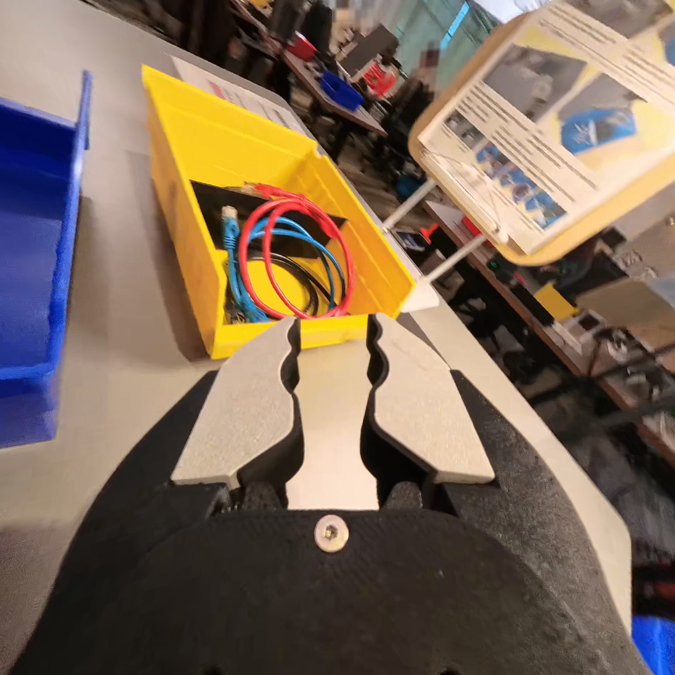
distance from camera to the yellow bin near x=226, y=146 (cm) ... 36
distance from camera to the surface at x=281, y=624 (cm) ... 4
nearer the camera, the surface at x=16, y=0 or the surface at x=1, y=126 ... surface at x=1, y=126
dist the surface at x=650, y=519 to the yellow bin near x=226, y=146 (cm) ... 374
